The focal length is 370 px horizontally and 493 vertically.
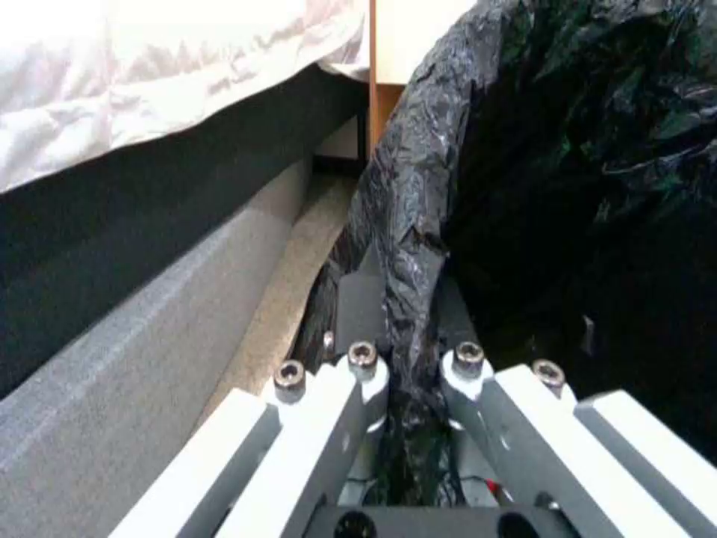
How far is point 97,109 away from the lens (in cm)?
28.7

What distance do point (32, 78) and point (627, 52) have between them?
1.111ft

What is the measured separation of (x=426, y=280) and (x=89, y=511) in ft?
1.326

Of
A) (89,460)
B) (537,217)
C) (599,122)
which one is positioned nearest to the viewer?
(599,122)

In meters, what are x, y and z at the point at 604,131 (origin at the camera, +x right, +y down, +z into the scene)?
(0.119, -0.050, 0.176)

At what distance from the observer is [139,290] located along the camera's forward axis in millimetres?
408

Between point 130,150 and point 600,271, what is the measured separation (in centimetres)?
40.1

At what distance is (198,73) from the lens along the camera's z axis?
38.2 cm

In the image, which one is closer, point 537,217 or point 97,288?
point 537,217

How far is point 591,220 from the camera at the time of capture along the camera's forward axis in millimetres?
198

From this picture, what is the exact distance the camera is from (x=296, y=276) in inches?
31.25

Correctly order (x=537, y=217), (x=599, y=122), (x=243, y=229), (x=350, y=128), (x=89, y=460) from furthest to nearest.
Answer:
1. (x=350, y=128)
2. (x=243, y=229)
3. (x=89, y=460)
4. (x=537, y=217)
5. (x=599, y=122)

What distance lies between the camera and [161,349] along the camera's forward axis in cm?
42.1

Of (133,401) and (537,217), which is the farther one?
(133,401)

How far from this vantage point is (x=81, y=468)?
1.086 ft

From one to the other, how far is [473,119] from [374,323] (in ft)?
0.218

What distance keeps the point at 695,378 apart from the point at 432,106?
194 mm

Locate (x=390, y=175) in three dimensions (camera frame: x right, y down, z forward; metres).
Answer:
(0.010, -0.023, 0.120)

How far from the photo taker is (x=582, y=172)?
7.34 inches

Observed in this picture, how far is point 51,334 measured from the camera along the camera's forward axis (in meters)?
0.322

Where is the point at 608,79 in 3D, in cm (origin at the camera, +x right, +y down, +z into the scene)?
(11.3, -6.4, 16.3)

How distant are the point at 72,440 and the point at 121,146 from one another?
204 mm

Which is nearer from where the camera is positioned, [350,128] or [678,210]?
[678,210]
